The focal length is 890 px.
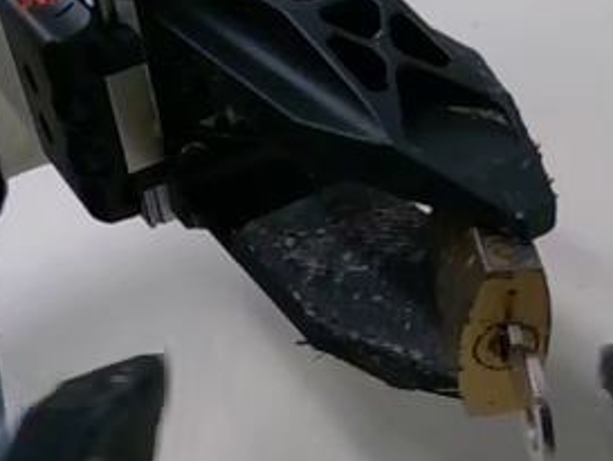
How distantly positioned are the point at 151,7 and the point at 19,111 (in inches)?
1.79

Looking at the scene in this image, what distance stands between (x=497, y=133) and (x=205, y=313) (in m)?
0.21

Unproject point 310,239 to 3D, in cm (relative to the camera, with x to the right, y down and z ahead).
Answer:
(0.1, 0.2, 14.6)

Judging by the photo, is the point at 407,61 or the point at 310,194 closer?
the point at 407,61

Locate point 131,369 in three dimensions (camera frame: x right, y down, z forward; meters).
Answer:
(-0.018, 0.015, 0.091)

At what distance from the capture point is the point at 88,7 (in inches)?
5.41

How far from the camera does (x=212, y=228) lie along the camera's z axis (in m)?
0.15

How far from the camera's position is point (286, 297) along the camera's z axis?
140 mm

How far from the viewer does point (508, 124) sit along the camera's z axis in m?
0.11

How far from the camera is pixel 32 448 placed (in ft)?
0.24

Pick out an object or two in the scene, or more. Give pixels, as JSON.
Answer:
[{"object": "key", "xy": [544, 426]}]

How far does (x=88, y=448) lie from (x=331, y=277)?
0.07 meters

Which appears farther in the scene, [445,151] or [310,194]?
[310,194]

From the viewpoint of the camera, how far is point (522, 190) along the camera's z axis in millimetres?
103

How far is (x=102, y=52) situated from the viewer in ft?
0.45

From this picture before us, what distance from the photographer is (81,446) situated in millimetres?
72

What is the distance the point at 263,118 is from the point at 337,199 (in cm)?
3.7
